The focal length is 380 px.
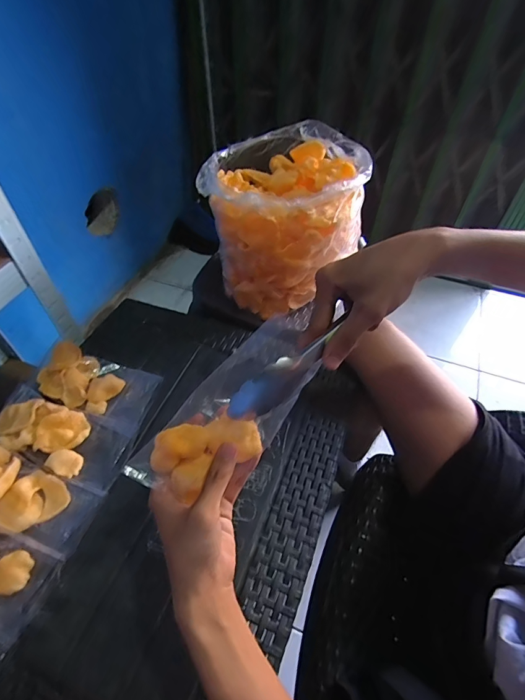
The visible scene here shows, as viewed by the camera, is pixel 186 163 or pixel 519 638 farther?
pixel 186 163

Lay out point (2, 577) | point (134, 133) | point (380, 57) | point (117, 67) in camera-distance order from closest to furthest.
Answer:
point (2, 577)
point (380, 57)
point (117, 67)
point (134, 133)

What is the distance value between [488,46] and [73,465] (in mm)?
1151

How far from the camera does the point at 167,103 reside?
1.249 meters

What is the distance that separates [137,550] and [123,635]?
7.7cm

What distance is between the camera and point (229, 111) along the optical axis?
1.348m

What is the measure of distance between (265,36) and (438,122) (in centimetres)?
57.8

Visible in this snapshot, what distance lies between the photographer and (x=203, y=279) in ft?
2.267

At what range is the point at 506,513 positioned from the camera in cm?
49.6

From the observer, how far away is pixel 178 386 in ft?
1.875

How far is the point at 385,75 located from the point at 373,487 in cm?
112.0

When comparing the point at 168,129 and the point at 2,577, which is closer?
the point at 2,577

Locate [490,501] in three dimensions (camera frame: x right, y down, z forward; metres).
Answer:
(0.305, 0.203, 0.510)

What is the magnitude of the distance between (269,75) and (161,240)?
66.9 centimetres

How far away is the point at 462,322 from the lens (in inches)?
47.16

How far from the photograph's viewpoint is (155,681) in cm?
36.5

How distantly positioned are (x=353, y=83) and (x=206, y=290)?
0.935 m

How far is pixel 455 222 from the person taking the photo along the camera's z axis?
4.489 feet

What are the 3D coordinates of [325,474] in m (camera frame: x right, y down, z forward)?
(0.080, 0.157, 0.482)

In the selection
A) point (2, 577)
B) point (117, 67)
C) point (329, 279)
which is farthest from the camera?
point (117, 67)

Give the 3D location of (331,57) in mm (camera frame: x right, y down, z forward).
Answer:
(204, -864, 1123)

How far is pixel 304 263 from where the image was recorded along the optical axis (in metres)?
0.564

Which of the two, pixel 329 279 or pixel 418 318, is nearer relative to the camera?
pixel 329 279
